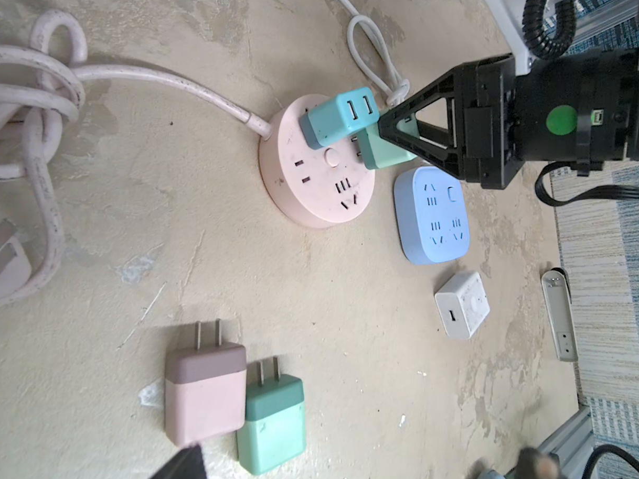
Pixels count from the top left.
Q1. If we want the green plug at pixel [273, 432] and the pale-blue square power strip less likely to touch, which way should the pale-blue square power strip be nudged sideways in the picture, left or right?
A1. right

Q2. If the green plug were turned to face away from the pale-blue square power strip, which way would it face in the image, left or right?
A2. left

